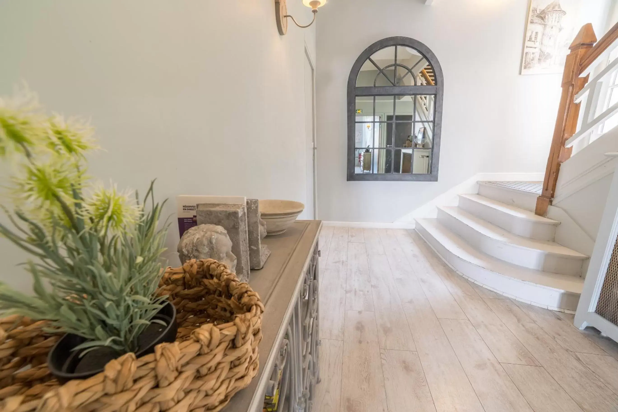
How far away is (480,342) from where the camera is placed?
1543mm

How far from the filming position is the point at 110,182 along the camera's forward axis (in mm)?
415

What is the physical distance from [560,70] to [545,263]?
260 cm

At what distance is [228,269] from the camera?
0.40 meters

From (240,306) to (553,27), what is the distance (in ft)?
15.1

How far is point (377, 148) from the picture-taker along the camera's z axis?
352cm

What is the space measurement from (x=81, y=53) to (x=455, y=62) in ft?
12.9

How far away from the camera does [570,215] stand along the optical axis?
83.4 inches

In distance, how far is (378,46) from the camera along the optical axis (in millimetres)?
3311

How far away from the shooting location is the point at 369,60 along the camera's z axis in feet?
11.1

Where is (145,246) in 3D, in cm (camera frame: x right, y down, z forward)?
(-17, 4, 28)

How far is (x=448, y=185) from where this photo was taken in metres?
3.54

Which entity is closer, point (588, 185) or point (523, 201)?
point (588, 185)

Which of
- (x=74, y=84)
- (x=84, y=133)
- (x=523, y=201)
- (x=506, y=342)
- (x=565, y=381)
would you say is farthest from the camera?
(x=523, y=201)

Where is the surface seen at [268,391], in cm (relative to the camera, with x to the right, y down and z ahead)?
(-7, 33, 47)

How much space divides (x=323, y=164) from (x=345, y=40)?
1.58 meters

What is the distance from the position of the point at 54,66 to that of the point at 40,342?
336mm

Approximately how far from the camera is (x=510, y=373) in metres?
1.33

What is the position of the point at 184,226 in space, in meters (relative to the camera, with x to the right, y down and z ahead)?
(-0.27, 0.04, 0.57)

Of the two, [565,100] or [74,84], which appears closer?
[74,84]

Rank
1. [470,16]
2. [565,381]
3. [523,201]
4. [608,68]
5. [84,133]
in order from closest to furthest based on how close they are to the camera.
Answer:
[84,133] → [565,381] → [608,68] → [523,201] → [470,16]

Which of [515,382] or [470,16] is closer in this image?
[515,382]

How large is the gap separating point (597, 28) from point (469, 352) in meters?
4.27
